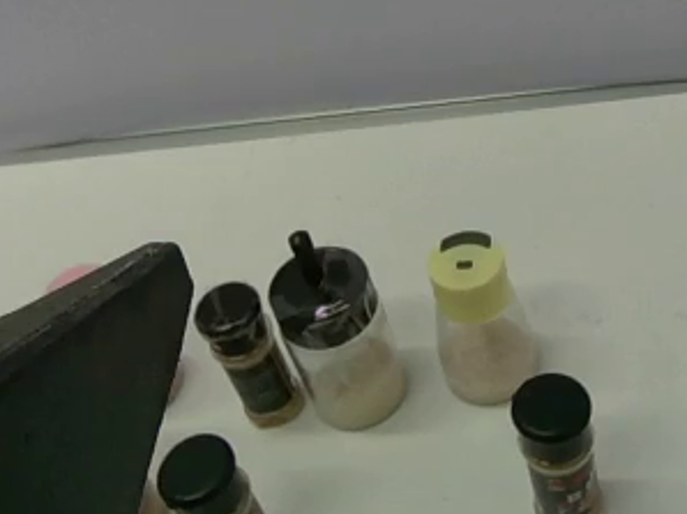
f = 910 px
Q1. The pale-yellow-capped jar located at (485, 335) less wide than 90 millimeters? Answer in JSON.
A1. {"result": true}

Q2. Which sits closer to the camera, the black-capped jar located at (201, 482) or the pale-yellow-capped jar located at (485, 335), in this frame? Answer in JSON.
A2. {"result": "black-capped jar"}

